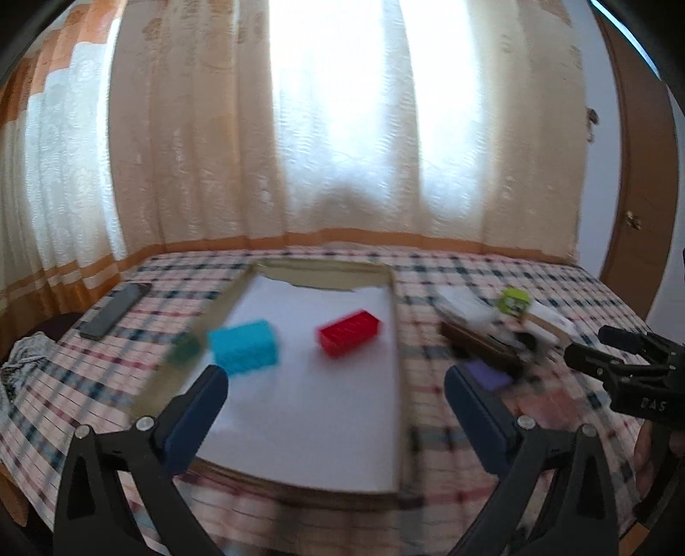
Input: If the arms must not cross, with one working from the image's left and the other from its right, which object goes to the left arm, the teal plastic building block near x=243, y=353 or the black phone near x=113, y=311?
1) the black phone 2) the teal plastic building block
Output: 1) the black phone
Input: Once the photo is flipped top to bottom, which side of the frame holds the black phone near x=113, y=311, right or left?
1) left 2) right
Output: 1) left
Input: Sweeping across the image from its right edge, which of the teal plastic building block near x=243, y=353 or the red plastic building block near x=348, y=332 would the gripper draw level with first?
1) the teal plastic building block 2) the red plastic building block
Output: 2) the red plastic building block
